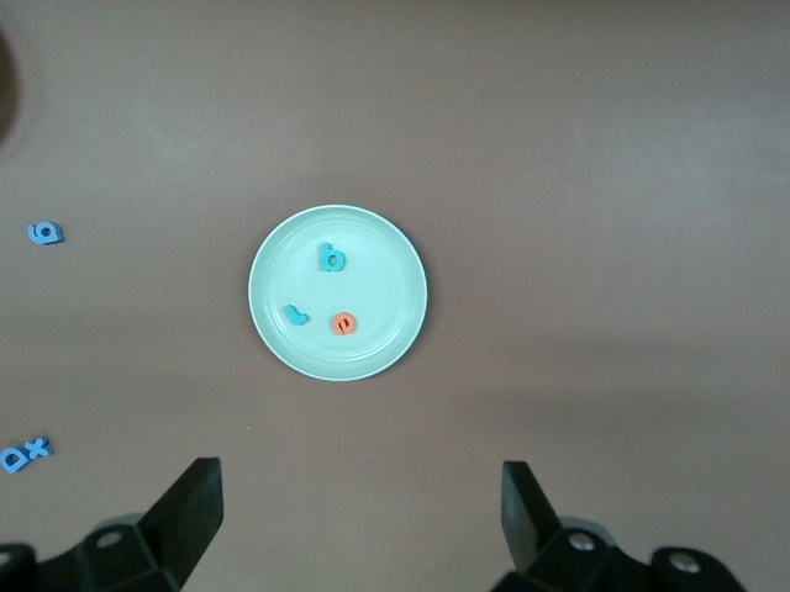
Question: Tell me if the tool tip is pointed at the blue plate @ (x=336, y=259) with no more than 3.8 centimetres of miss. True or false?
Answer: false

Question: Tell me the along-axis distance from the gripper's tips to the blue plate. (in cm)
Answer: 38.7

